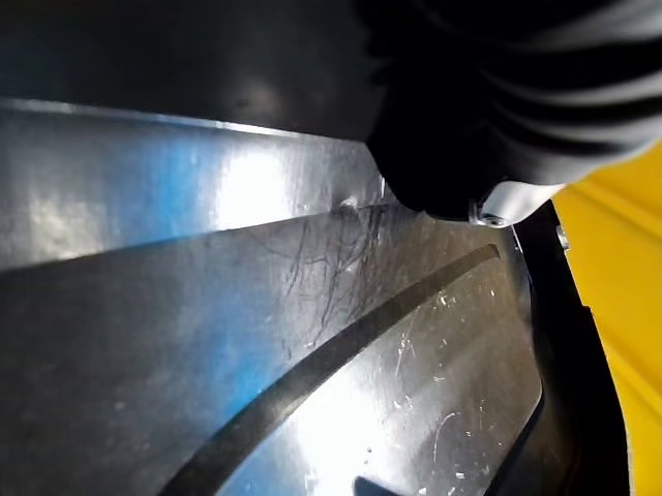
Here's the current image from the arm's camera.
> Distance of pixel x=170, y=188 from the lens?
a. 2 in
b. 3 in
a. 2 in
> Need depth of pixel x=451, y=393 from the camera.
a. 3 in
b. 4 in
b. 4 in
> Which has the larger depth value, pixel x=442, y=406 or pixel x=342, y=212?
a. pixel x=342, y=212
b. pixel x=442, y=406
b. pixel x=442, y=406
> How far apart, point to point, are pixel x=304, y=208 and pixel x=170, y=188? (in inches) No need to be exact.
1 in
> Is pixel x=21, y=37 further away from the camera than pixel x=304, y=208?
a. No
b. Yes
a. No
